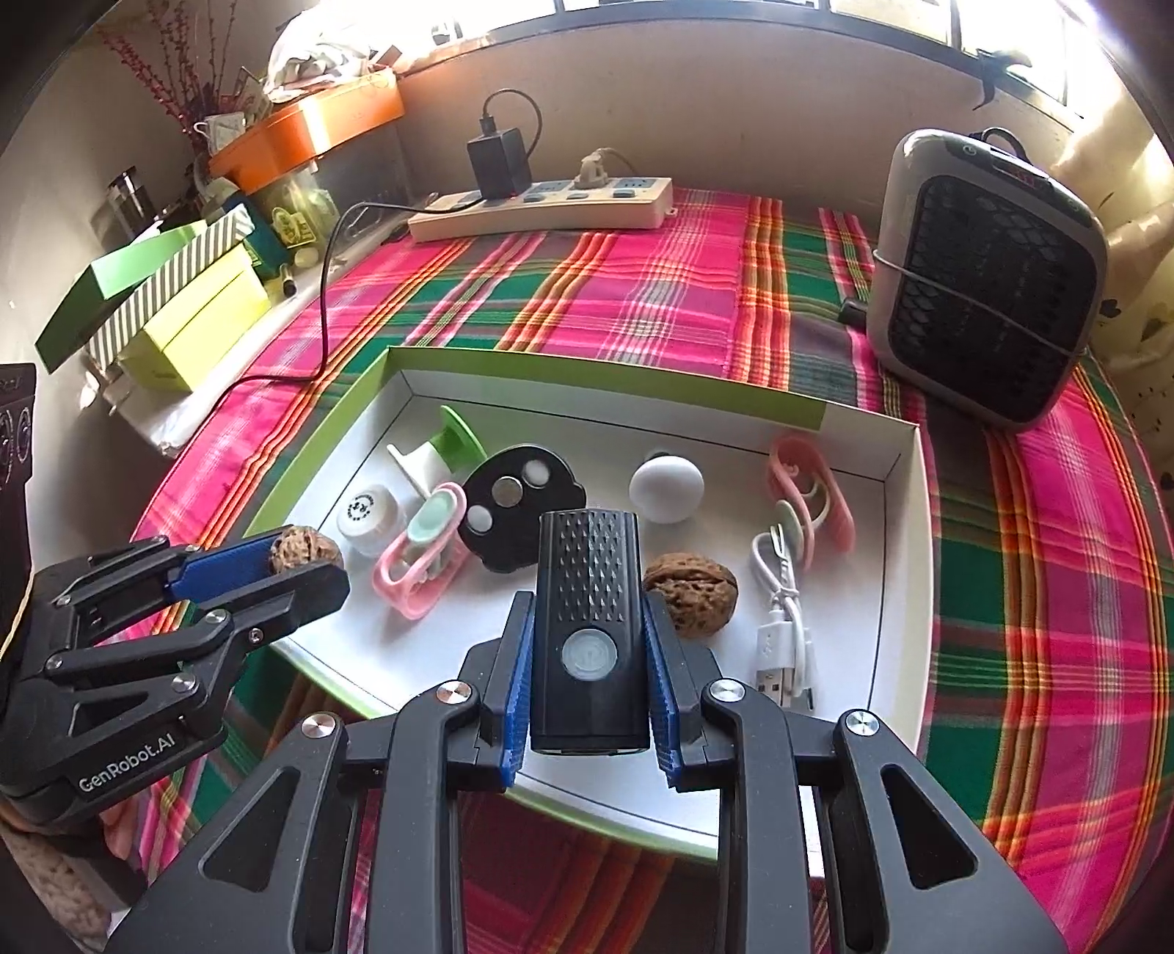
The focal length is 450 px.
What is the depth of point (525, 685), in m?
0.09
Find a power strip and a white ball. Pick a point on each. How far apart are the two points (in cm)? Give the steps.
Power strip: at (621, 203), depth ~ 29.8 cm
White ball: at (666, 488), depth ~ 14.7 cm
Difference in the image plane ~ 22.3 cm
Depth difference = 29.8 - 14.7 = 15.1 cm
Straight-line distance = sqrt(difference in the image plane**2 + depth difference**2) = sqrt(22.3**2 + 15.1**2) = 26.9 cm
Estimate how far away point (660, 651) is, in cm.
9.2
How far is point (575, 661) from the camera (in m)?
0.10
